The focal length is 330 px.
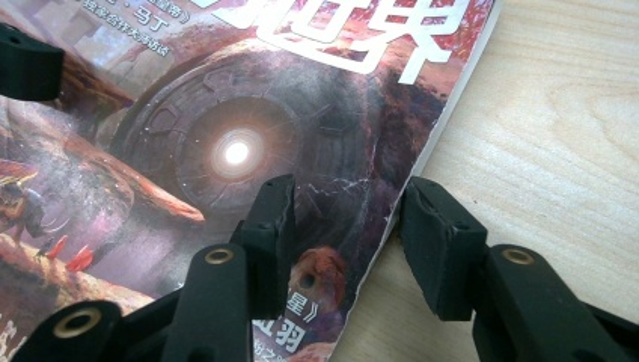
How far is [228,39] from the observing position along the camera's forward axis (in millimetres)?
141

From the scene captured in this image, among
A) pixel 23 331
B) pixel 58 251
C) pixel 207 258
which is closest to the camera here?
pixel 207 258

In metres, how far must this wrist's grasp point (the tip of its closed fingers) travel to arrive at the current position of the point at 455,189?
0.039

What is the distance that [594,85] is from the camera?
0.116m

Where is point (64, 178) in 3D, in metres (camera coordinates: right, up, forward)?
(-0.104, 0.001, 0.132)

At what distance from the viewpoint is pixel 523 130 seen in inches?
4.57

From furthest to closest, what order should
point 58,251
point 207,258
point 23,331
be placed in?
point 58,251 > point 23,331 > point 207,258

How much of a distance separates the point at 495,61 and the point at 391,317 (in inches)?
4.07

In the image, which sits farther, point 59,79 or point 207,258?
point 59,79

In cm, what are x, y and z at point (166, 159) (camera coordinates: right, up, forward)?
(-5.5, 0.8, 11.8)

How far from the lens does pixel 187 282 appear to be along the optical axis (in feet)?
0.198

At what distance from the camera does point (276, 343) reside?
0.100 m

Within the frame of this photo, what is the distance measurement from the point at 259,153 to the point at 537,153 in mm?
95

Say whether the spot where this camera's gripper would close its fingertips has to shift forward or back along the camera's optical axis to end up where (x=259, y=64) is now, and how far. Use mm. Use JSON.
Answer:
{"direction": "forward", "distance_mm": 24}

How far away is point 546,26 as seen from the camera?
0.418 ft

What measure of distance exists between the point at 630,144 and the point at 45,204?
21.5 cm

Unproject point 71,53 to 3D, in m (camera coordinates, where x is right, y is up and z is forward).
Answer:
(-0.104, 0.053, 0.136)

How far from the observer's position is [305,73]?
0.394 ft

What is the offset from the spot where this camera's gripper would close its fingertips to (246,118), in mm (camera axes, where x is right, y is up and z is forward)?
(-34, 29, 3)

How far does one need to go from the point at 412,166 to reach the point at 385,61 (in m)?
0.045

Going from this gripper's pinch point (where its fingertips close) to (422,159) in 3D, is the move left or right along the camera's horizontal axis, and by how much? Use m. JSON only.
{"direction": "right", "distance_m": 0.021}

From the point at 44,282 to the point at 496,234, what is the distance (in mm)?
164

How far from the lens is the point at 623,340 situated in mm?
57

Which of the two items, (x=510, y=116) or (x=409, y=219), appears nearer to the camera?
(x=409, y=219)

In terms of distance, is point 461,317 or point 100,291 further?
point 100,291

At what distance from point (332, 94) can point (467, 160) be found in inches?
2.11

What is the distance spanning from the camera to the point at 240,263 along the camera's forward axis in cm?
6.6
